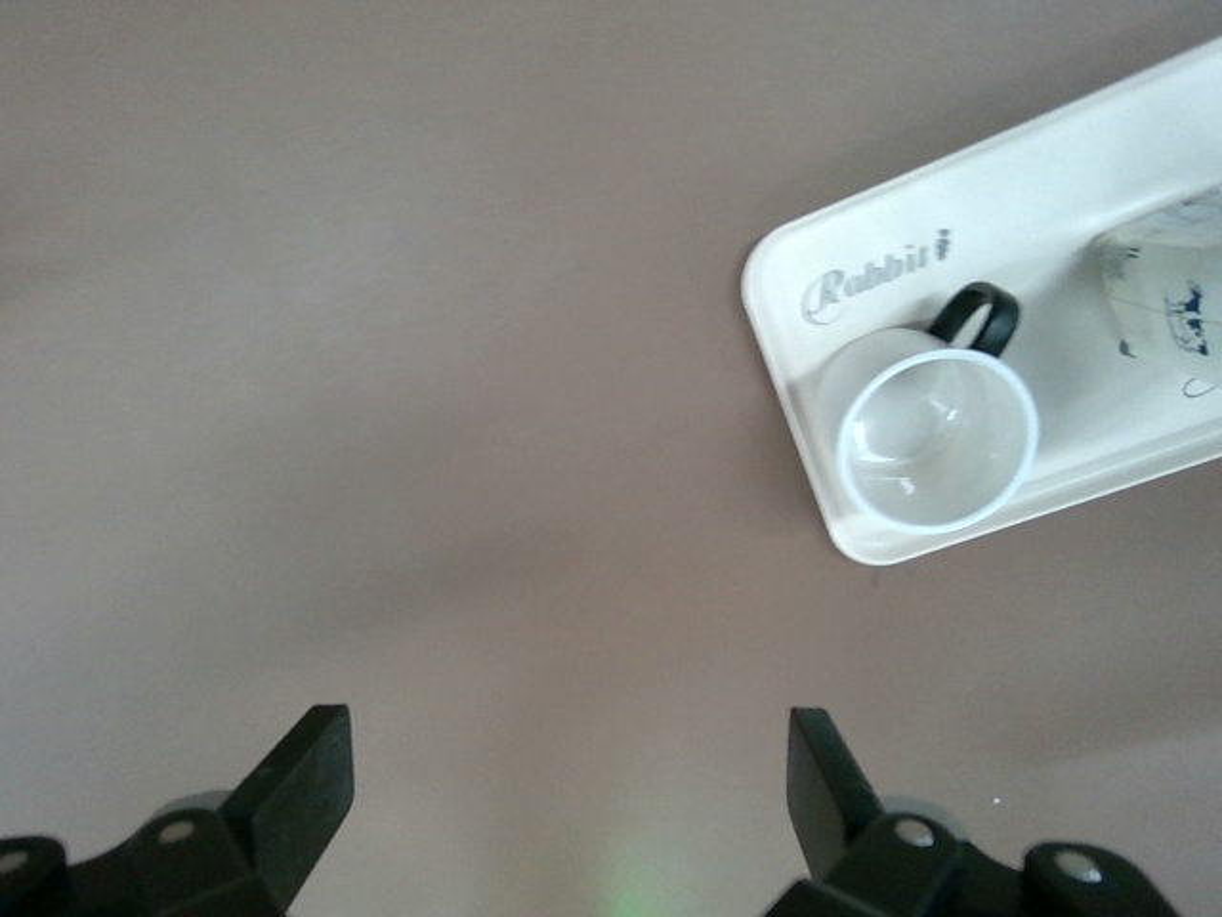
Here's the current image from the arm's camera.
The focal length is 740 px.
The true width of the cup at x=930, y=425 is 9.5 cm.
